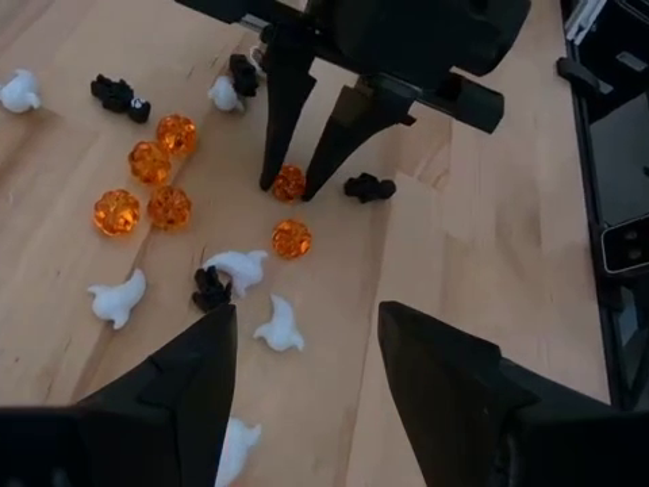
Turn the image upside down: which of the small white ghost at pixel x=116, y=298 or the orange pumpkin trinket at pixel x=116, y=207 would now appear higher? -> the small white ghost
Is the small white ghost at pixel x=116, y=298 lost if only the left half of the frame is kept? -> no
